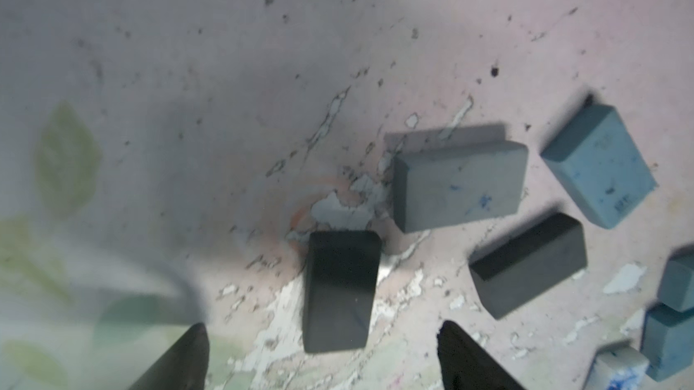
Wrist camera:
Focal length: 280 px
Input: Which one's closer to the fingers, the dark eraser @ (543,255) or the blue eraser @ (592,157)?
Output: the dark eraser
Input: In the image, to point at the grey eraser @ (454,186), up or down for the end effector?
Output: up
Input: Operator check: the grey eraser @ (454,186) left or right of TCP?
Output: right
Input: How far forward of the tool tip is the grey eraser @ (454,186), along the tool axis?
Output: ~15 mm
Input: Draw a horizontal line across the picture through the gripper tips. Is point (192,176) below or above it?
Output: above
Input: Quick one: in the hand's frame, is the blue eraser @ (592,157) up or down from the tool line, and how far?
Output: 47 mm up
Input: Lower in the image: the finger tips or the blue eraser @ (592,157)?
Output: the finger tips
